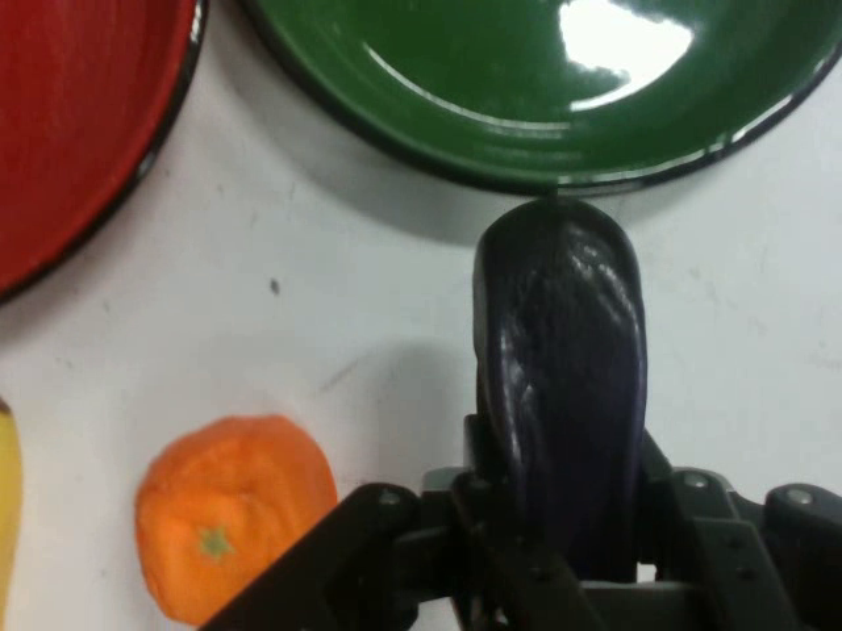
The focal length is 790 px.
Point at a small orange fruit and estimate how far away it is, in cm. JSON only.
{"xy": [234, 513], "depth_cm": 21.4}
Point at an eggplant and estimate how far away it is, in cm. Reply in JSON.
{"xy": [559, 380], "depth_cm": 15.4}
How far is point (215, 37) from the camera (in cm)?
27.3
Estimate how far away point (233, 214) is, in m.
0.27
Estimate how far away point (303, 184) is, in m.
0.27
